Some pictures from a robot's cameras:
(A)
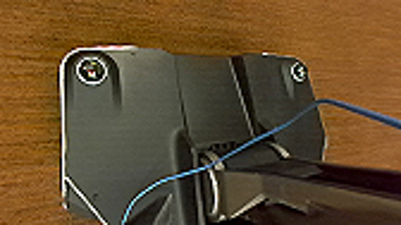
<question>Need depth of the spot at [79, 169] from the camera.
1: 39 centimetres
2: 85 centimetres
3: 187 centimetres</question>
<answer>1: 39 centimetres</answer>
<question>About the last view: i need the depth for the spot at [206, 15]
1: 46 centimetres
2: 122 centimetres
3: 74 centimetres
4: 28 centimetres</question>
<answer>3: 74 centimetres</answer>
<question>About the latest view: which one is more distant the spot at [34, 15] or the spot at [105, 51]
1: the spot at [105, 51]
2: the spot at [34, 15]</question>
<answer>2: the spot at [34, 15]</answer>
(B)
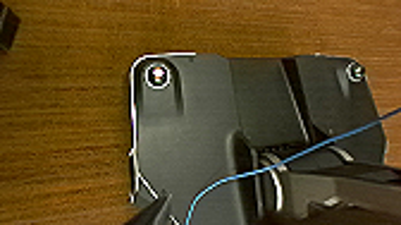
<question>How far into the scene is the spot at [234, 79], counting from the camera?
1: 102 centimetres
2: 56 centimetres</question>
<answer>2: 56 centimetres</answer>
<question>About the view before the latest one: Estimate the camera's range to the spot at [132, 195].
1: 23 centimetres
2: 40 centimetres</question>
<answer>2: 40 centimetres</answer>
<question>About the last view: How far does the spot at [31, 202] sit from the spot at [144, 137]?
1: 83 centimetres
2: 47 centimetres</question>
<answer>2: 47 centimetres</answer>
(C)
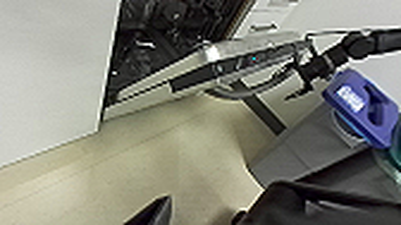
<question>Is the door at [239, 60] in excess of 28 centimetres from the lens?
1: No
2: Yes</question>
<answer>2: Yes</answer>
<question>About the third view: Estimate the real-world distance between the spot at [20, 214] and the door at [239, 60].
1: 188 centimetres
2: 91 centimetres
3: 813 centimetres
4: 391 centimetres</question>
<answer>2: 91 centimetres</answer>
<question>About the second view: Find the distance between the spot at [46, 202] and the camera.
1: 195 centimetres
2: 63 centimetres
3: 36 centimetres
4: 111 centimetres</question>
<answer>2: 63 centimetres</answer>
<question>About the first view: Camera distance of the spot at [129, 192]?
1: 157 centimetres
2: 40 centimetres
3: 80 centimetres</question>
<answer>2: 40 centimetres</answer>
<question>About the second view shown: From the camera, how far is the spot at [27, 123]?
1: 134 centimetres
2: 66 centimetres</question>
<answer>2: 66 centimetres</answer>
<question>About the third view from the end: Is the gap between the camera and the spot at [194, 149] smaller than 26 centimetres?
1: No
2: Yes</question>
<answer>1: No</answer>
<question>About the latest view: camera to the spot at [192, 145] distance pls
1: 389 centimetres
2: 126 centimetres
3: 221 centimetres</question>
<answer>2: 126 centimetres</answer>
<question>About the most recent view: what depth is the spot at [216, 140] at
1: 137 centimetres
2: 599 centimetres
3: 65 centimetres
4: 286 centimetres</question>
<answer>1: 137 centimetres</answer>
